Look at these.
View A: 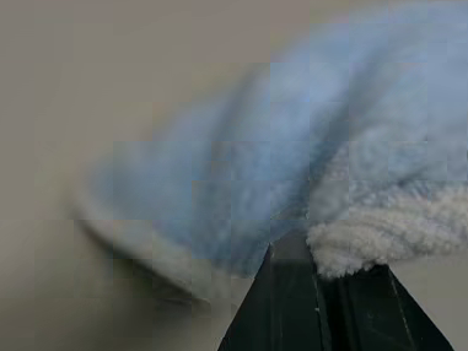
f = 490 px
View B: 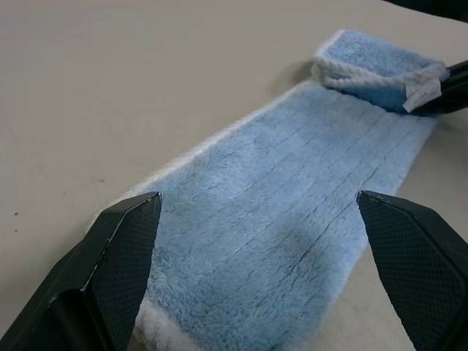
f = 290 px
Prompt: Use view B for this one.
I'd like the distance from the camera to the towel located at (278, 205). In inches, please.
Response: Approximately 5.6 in

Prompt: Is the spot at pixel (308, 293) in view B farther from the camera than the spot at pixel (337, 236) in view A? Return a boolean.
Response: True

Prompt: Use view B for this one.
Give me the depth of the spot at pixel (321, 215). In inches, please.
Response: Approximately 5.6 in

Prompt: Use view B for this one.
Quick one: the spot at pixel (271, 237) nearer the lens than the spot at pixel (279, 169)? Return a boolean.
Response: True

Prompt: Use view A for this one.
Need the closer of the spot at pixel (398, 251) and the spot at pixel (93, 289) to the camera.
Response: The spot at pixel (398, 251)

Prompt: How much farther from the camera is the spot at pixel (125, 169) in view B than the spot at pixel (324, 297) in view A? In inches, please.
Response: 3.7 in

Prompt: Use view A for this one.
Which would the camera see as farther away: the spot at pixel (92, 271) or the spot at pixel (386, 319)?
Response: The spot at pixel (92, 271)

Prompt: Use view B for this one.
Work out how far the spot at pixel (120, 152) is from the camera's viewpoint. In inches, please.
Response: Approximately 6.9 in

